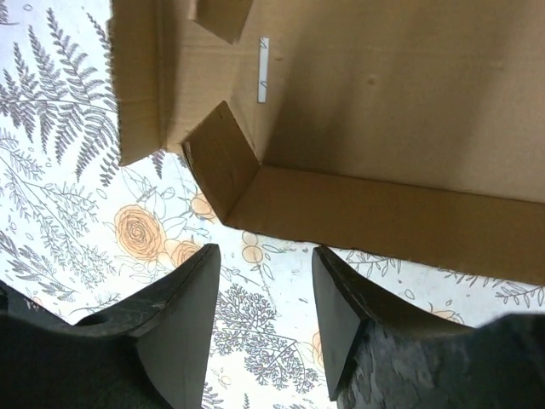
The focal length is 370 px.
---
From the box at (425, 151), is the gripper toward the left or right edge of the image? left
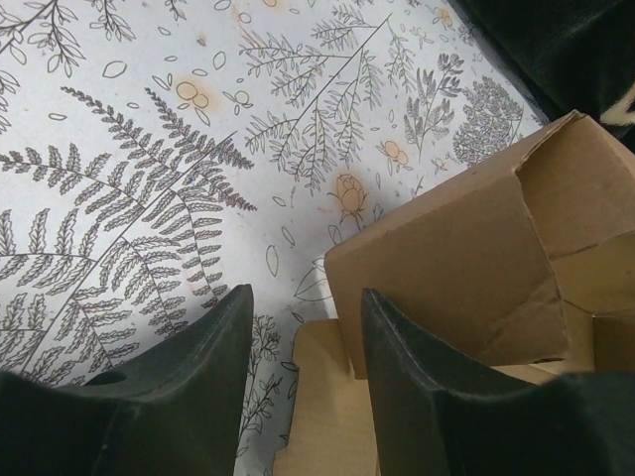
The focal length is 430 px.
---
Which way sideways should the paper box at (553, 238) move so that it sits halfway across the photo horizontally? left
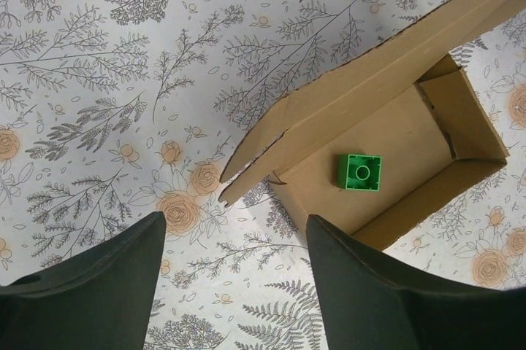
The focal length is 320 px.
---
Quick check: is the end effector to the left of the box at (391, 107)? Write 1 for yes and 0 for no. 1
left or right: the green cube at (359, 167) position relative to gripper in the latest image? right
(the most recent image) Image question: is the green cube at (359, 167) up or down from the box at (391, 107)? down
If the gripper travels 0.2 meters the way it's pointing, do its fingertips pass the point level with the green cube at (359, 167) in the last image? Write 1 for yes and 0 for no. 1
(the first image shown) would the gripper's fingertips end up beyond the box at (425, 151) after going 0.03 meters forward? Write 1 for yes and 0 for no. 0
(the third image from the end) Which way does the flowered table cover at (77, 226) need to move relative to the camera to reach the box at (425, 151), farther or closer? closer
